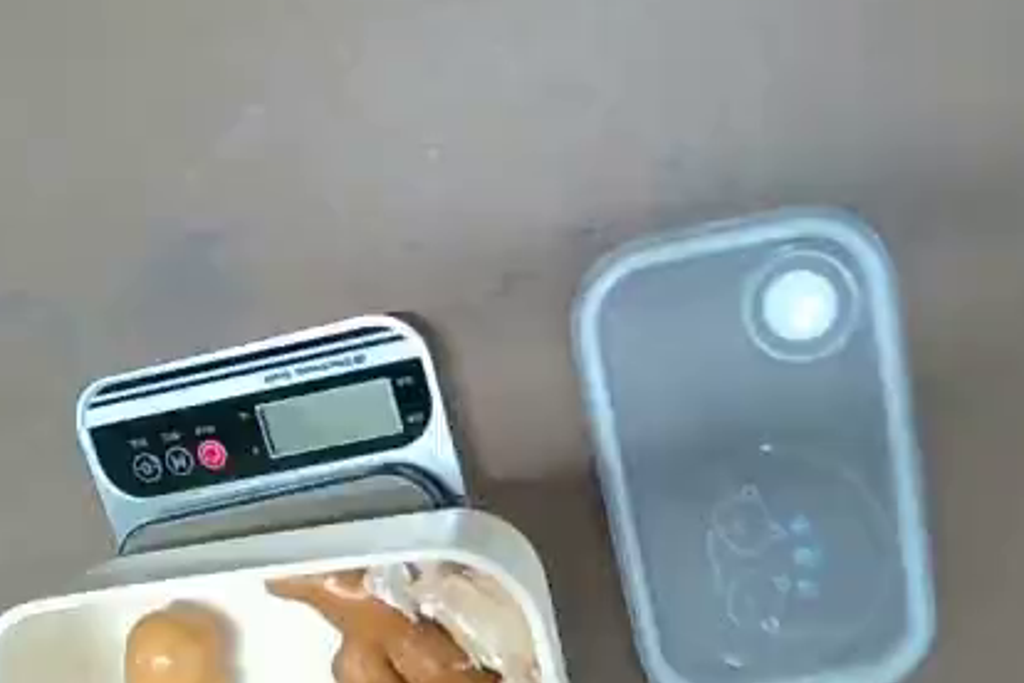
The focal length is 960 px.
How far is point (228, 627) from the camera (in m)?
0.365
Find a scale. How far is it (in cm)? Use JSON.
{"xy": [312, 426], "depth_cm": 36.4}
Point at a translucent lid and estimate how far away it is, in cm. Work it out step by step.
Position in the image: (735, 342)
Edges: (605, 491), (913, 433)
Apparent size = √((913 - 605)² + (491 - 433)²) = 313 px
Actual size ≈ 11.6 cm
Distance = focal length × actual size / apparent size = 960 × 11.6 / 313 = 35.6 cm
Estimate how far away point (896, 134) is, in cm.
32.7
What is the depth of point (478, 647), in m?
0.339
